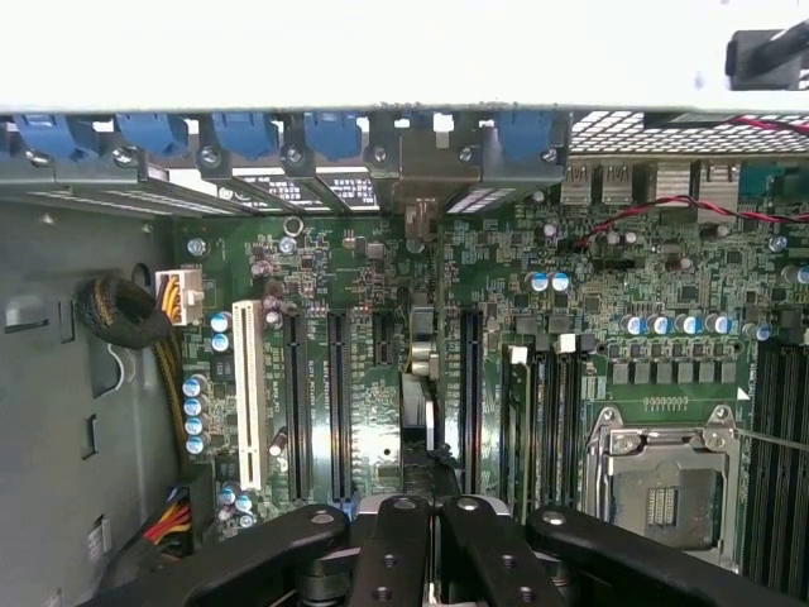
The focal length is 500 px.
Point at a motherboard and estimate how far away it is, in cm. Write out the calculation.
Pixel: (577, 344)
Endpoints: (185, 361), (757, 366)
Size in the image = sqrt((757 - 185)**2 + (366 - 361)**2) = 572 px
Physical size ~ 27.4 cm
Distance = focal length * physical size / size in the image = 500 * 27.4 / 572 = 24.0 cm
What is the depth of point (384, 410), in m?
0.237
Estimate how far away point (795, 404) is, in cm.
23.6
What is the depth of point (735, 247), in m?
0.232
